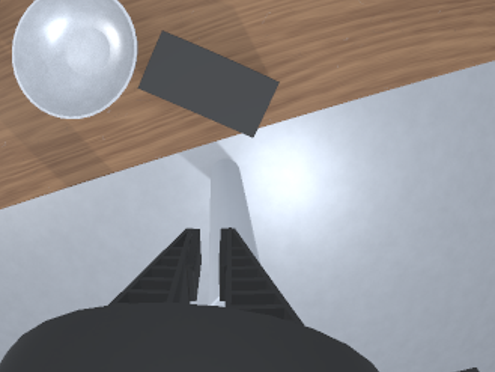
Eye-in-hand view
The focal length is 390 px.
distance from camera to the box at (x=208, y=83): 15.3 in.
range to the bowl at (x=74, y=51): 16.6 in.
dist the box at (x=208, y=83) to the bowl at (x=74, y=51): 7.1 in.
farther from lens, point (x=89, y=246) or point (x=432, y=354): Point (x=432, y=354).
viewer distance to point (x=393, y=0): 17.1 in.
depth reading for point (x=131, y=203): 47.4 in.
point (x=353, y=83) camera range: 18.4 in.
